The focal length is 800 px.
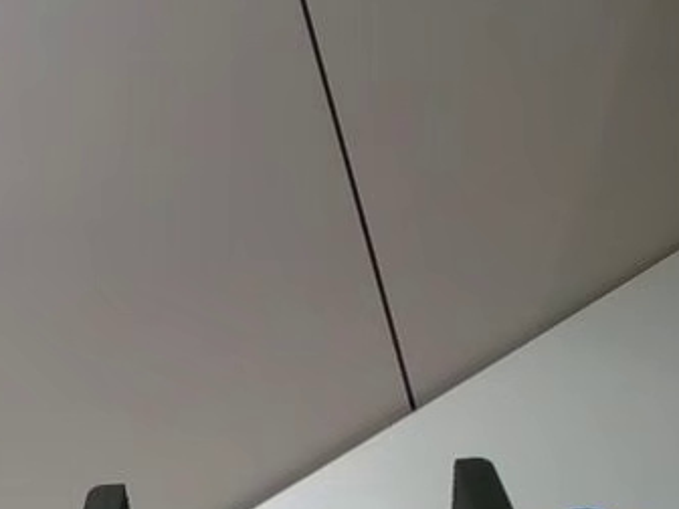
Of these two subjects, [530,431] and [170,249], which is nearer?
[170,249]

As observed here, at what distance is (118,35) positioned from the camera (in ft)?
1.486

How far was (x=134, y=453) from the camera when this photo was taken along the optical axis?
500 millimetres

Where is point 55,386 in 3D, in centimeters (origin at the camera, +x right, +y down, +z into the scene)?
(-17.0, 8.0, 46.6)

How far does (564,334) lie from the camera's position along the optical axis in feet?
2.172

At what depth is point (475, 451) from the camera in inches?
21.55

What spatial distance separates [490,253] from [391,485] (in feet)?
0.661

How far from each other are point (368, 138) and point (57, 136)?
0.704 feet

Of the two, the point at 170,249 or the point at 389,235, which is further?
the point at 389,235

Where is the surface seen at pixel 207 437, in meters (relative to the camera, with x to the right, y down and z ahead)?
(-0.089, 0.121, 0.527)

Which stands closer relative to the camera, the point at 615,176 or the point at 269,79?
the point at 269,79

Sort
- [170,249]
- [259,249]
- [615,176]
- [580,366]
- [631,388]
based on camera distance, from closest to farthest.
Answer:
[170,249], [259,249], [631,388], [580,366], [615,176]

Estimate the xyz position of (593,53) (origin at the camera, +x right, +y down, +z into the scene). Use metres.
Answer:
(0.203, -0.162, 0.656)

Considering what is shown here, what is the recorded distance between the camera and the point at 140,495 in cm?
50.7

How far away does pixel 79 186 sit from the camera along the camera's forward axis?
0.455 metres

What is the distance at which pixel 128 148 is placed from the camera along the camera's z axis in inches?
18.40

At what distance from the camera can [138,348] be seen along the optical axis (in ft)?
1.610

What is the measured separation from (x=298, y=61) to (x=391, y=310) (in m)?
0.193

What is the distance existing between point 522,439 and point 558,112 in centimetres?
26.1

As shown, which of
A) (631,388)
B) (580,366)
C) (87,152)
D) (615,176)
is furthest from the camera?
(615,176)

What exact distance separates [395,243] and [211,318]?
149 millimetres

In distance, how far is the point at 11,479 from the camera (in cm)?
46.0

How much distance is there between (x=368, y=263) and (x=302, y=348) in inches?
3.04
